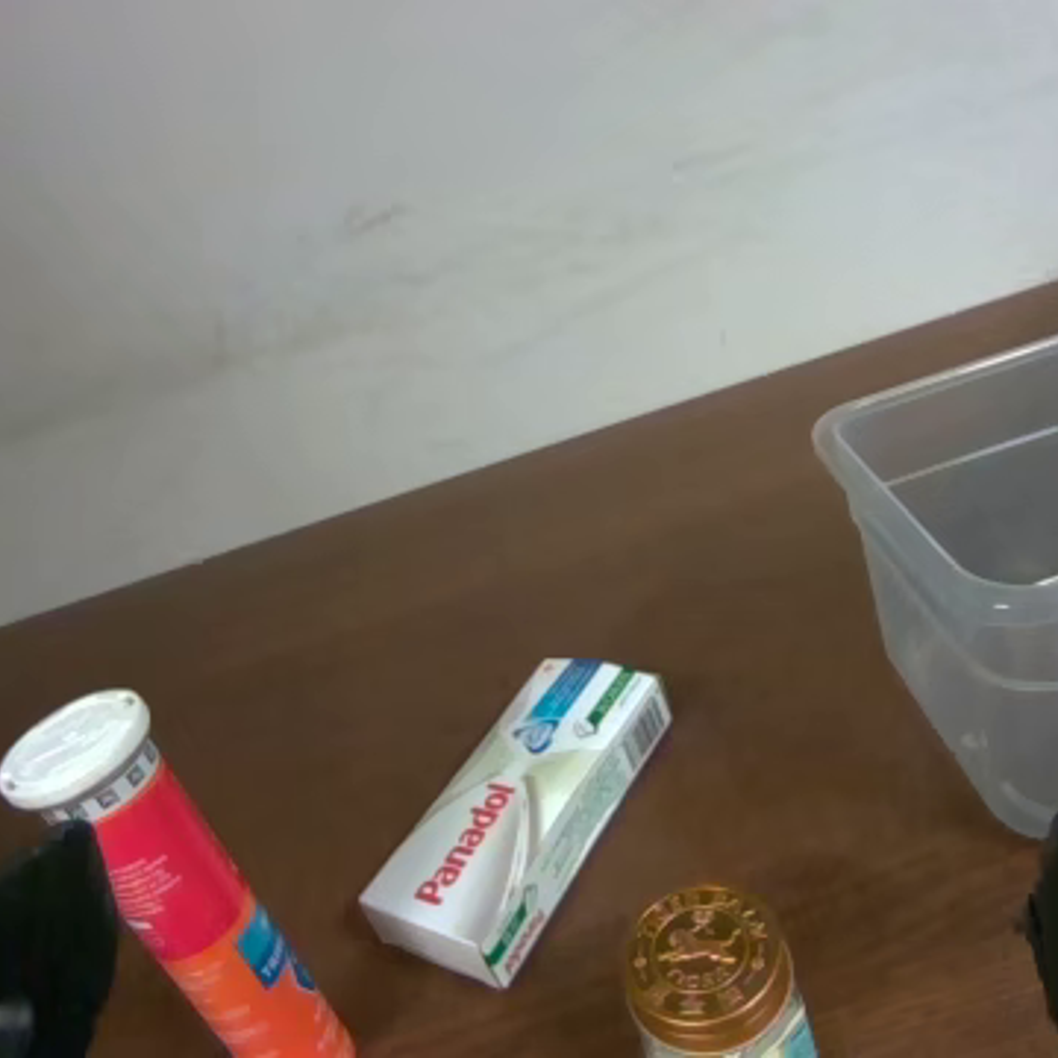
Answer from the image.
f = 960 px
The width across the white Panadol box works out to 5.2 cm.
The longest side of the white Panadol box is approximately 11.9 cm.
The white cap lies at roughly 20.2 cm from the camera.
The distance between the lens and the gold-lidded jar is 21.0 cm.
